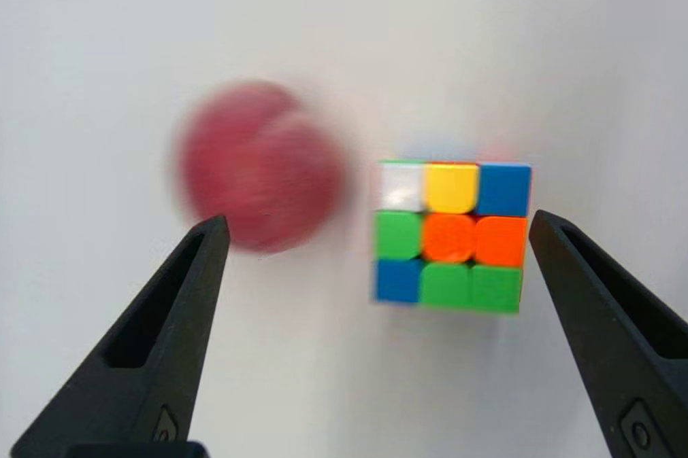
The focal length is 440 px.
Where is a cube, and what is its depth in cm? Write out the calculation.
Position in the image: (397, 272)
Edge pixels: (376, 280), (418, 281)
Span in the image = √((418 - 376)² + (281 - 280)²) = 42 px
Physical span ≈ 1.6 cm
Distance = focal length · physical span / span in the image = 440 · 1.6 / 42 = 16.8 cm
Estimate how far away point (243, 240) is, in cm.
16.8
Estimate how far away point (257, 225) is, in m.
0.165
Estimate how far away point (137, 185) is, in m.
0.254
